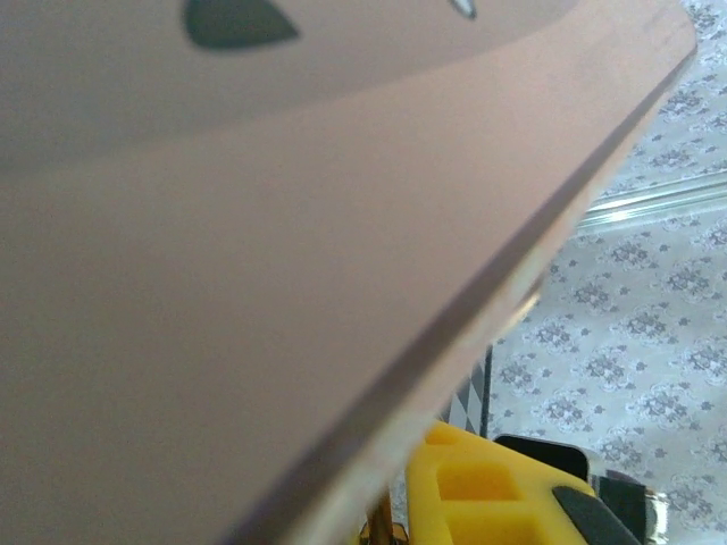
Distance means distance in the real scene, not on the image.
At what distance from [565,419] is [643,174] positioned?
361 millimetres

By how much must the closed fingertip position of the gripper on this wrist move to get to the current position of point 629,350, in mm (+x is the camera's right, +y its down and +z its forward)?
(370, 73, 519)

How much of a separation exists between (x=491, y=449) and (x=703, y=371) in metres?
0.649

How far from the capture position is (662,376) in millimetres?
582

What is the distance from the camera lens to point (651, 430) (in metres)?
0.566

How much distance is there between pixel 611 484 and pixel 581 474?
1.02 inches

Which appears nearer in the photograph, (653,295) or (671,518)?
(671,518)

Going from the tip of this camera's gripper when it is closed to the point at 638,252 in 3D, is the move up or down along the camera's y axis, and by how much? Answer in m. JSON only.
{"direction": "up", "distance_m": 0.064}

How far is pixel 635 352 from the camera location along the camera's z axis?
608 millimetres

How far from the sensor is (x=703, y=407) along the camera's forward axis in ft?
1.803

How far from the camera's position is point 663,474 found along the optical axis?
1.783 ft

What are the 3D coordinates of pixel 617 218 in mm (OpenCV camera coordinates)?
(394, -83, 679)

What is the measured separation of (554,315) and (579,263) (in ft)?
0.295

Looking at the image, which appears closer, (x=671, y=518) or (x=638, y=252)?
(x=671, y=518)

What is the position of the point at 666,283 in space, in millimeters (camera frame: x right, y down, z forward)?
(429, 15, 621)

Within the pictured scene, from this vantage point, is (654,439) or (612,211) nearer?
(654,439)

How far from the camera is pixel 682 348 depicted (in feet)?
1.915

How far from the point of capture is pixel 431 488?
0.065 meters

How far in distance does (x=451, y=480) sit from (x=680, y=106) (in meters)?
0.597

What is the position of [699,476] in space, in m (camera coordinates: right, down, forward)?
(0.404, 0.243, 0.527)

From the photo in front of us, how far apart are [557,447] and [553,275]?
58.9cm

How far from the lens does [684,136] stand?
546 mm

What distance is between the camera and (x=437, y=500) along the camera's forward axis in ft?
0.201

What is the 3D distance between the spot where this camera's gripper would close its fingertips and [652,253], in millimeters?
697
